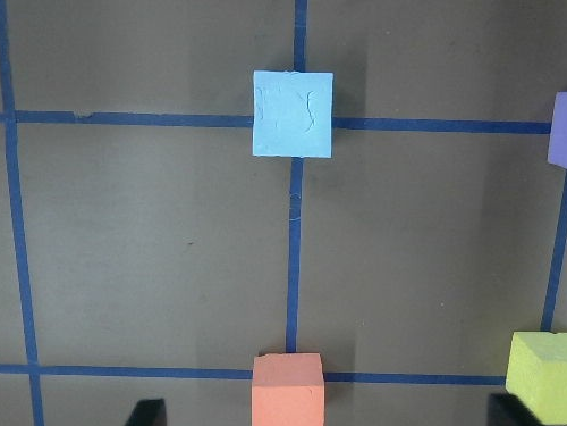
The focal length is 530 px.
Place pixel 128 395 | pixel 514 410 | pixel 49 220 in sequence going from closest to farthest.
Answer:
pixel 514 410 < pixel 49 220 < pixel 128 395

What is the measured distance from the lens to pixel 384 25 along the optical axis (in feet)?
1.403

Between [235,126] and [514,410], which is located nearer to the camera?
[514,410]

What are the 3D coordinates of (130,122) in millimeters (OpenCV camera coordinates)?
(-129, -77, 447)

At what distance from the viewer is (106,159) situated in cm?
45.4

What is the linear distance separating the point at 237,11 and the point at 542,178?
294 mm

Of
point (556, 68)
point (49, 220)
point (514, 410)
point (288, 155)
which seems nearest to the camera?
point (514, 410)

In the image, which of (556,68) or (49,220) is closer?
(556,68)

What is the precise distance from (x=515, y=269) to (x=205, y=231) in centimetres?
28.1

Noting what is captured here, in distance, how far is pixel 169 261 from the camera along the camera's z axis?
476 millimetres

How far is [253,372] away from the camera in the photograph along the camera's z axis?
0.465m

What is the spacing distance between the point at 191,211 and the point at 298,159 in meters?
0.105

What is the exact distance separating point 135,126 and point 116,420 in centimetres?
28.7

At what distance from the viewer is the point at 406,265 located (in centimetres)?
47.6

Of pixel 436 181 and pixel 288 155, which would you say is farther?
pixel 436 181

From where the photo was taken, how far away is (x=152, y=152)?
453 millimetres

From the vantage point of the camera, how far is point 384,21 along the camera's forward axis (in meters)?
0.427

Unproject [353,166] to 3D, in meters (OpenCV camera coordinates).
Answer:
(0.060, -0.040, 0.455)

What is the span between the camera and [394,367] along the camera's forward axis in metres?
0.500

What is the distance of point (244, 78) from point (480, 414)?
38.6 cm

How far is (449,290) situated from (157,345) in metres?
0.277

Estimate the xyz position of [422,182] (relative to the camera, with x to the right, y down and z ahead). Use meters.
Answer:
(0.120, -0.027, 0.458)

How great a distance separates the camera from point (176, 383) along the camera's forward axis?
19.90 inches
